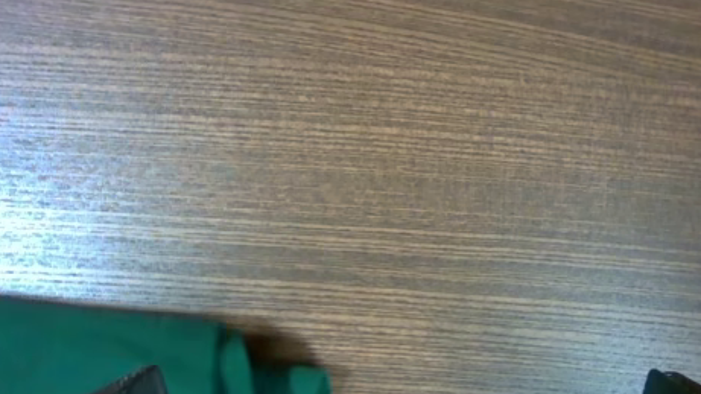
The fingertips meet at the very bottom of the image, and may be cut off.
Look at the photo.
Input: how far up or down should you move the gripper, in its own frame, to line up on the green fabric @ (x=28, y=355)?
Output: down by 6.0 cm
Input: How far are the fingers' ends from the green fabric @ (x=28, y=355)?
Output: 18.2 cm
